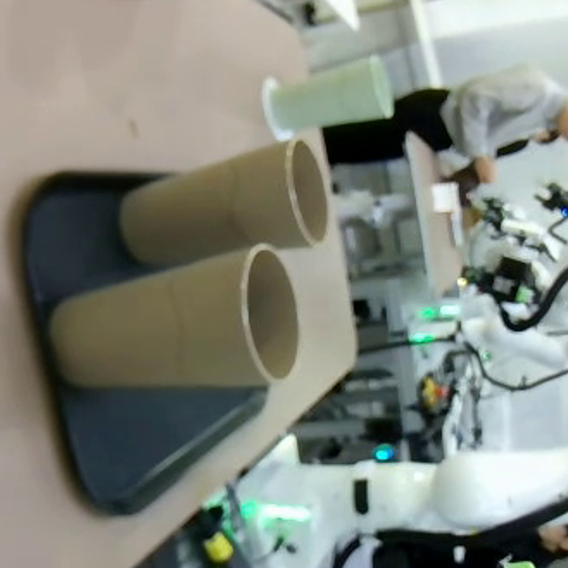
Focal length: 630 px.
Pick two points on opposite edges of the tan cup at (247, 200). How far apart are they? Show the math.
True size ≈ 16.9 cm
Opposite edges: (121, 217), (324, 190)
Size in the image = √((324 − 121)² + (217 − 190)²) = 205 px
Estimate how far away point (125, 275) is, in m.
0.509
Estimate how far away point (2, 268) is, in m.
0.384
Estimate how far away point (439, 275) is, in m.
2.271
